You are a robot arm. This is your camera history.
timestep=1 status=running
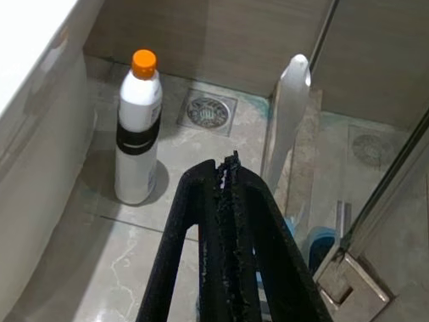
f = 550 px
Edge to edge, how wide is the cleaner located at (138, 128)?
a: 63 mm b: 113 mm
a: 63 mm
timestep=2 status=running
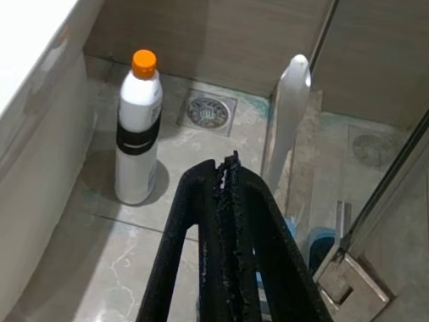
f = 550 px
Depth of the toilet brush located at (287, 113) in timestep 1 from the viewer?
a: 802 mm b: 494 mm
b: 494 mm
